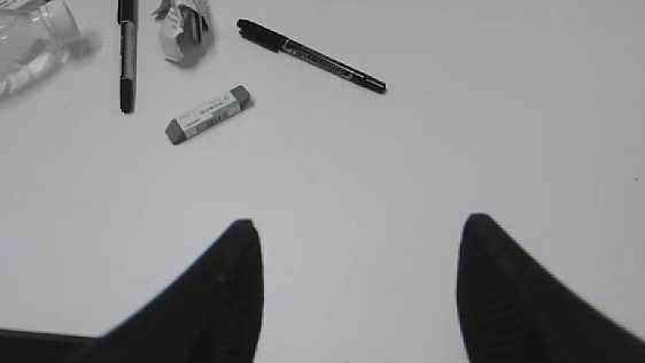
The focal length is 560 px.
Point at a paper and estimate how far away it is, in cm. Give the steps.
Pixel: (185, 6)
Opposite edges: (163, 23), (208, 12)
Size in pixels = sqrt((208 - 163)^2 + (23 - 12)^2) = 46 px
Actual size: about 3.5 cm
Depth = focal length * actual size / size in pixels = 560 * 3.5 / 46 = 42.6 cm
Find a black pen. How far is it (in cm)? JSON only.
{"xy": [271, 40], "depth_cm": 45.4}
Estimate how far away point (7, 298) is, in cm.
34.2
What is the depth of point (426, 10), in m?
0.481
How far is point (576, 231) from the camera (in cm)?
36.4
